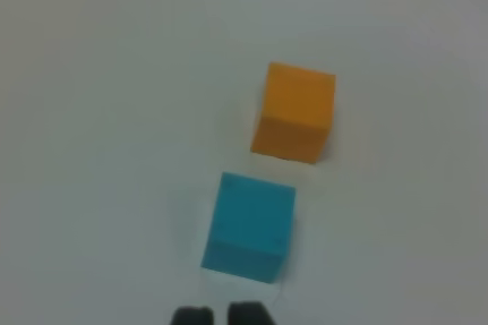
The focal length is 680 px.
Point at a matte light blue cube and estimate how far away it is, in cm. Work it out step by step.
Pixel: (248, 245)
Edge pixels: (241, 275), (262, 182)
Span in the image = √((262 - 241)² + (275 - 182)²) = 95 px
Physical span ≈ 5.1 cm
Depth = focal length × physical span / span in the image = 680 × 5.1 / 95 = 36.5 cm
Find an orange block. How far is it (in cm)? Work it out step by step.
Pixel: (296, 117)
Edge pixels: (286, 159), (305, 71)
Span in the image = √((305 - 286)² + (159 - 71)²) = 90 px
Physical span ≈ 5.4 cm
Depth = focal length × physical span / span in the image = 680 × 5.4 / 90 = 40.8 cm
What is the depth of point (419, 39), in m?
0.483
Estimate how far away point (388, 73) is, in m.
0.463
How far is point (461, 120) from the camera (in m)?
0.445
